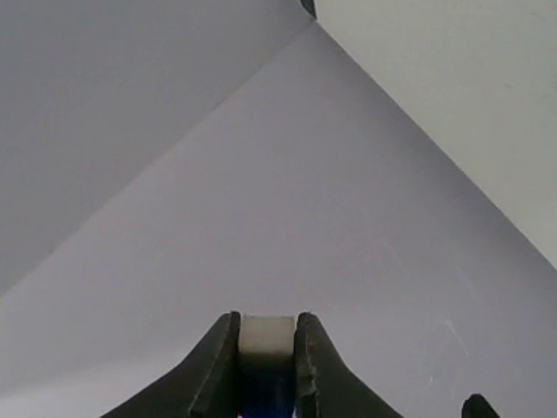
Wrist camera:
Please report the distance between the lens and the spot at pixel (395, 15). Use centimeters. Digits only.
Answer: 61.5
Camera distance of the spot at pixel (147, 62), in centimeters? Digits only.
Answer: 72.2
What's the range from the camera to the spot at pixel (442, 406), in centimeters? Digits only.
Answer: 76.8
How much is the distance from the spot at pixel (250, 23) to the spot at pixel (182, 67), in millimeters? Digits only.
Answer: 111
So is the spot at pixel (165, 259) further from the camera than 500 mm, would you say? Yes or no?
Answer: Yes.
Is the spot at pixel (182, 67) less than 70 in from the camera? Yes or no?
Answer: Yes.
